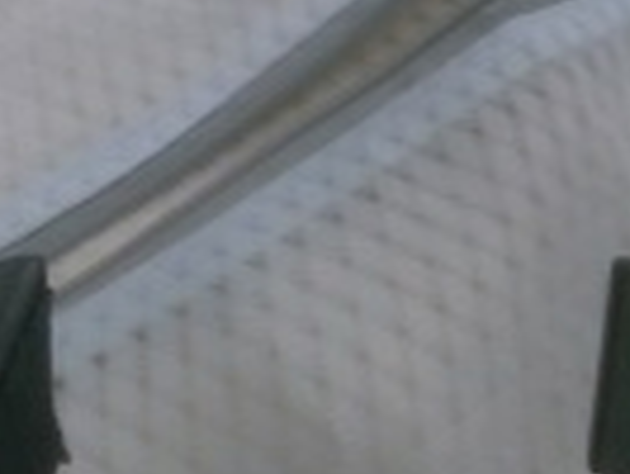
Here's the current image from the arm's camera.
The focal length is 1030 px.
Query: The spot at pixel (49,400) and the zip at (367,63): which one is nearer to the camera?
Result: the spot at pixel (49,400)
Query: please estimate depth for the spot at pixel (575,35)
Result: around 179mm
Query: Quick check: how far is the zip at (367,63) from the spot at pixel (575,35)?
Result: around 36mm
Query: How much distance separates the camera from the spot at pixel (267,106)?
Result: around 170mm
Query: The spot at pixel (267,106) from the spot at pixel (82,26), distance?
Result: around 37mm
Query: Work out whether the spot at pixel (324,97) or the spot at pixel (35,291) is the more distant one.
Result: the spot at pixel (324,97)
